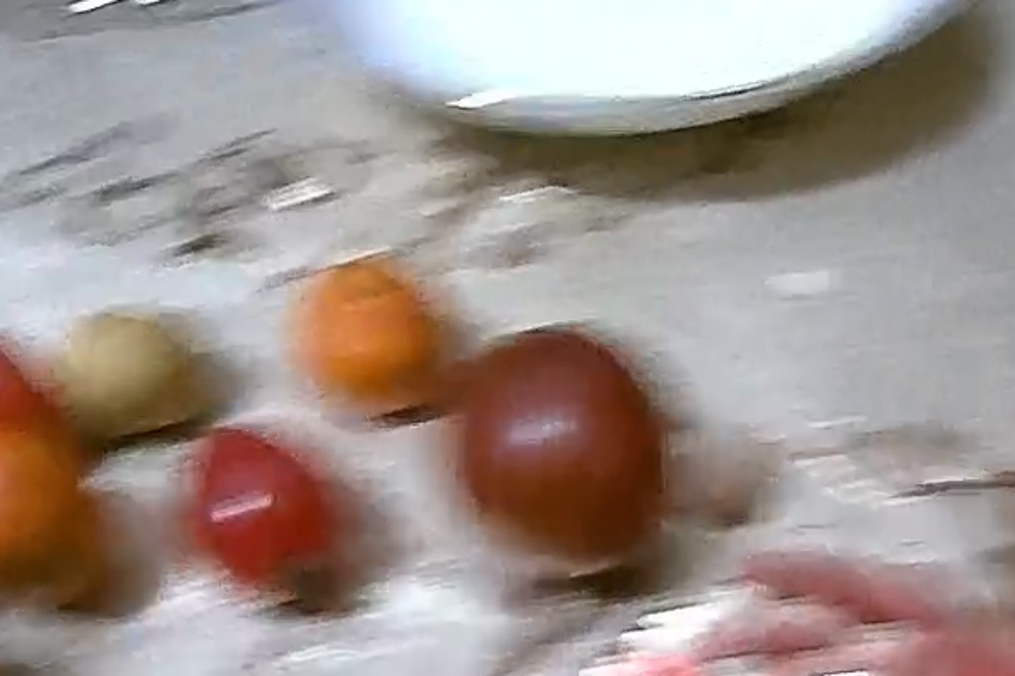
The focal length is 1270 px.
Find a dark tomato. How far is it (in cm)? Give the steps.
Location: (560, 447)
Endpoints: (548, 328), (571, 577)
Apparent size = √((571 − 548)² + (577 − 328)²) = 250 px
Real size ≈ 4.0 cm
Depth = focal length × real size ÷ apparent size = 1270 × 4.0 ÷ 250 = 20.3 cm
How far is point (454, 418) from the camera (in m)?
0.210
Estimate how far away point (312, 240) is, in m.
0.281
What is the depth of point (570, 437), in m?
0.196
